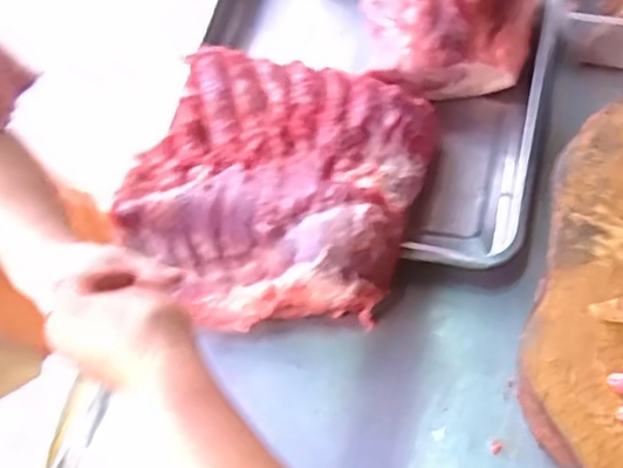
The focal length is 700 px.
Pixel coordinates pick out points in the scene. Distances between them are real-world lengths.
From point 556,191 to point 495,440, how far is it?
230 mm

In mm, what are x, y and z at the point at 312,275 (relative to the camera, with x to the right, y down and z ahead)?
(5, 38, 631)

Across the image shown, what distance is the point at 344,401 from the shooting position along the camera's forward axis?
644mm

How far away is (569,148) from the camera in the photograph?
0.612 m

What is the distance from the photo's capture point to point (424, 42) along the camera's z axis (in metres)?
0.718

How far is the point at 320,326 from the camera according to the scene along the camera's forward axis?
68.0cm

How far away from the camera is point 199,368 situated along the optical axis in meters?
0.405

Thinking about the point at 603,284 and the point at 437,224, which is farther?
the point at 437,224

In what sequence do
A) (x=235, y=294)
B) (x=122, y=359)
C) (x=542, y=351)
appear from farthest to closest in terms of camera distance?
(x=235, y=294) → (x=542, y=351) → (x=122, y=359)

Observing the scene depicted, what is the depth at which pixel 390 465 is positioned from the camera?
0.606 meters

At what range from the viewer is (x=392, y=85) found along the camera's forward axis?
0.740 metres

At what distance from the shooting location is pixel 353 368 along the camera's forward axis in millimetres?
658

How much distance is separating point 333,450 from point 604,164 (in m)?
0.354

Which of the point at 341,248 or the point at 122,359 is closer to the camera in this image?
the point at 122,359

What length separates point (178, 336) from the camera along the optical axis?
418 millimetres

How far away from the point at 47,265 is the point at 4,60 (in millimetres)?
219

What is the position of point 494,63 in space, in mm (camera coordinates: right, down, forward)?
(194, -177, 728)

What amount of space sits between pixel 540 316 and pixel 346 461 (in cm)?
22.0

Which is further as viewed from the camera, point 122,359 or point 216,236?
point 216,236

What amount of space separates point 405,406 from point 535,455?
5.01 inches

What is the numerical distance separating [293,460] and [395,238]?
0.720ft

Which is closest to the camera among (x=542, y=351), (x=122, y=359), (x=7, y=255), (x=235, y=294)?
(x=122, y=359)

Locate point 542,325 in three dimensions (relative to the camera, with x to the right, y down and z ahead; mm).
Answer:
(187, 73, 536)
